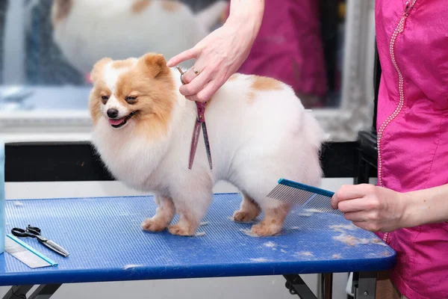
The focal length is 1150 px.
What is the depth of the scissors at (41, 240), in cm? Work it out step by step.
Edge pixels: (11, 229), (68, 253)
True size across the view ≈ 9.8 cm
Apparent size = √((68 - 11)² + (253 - 229)²) = 62 px
Distance = focal length × true size / apparent size = 1150 × 9.8 / 62 = 181.8 cm
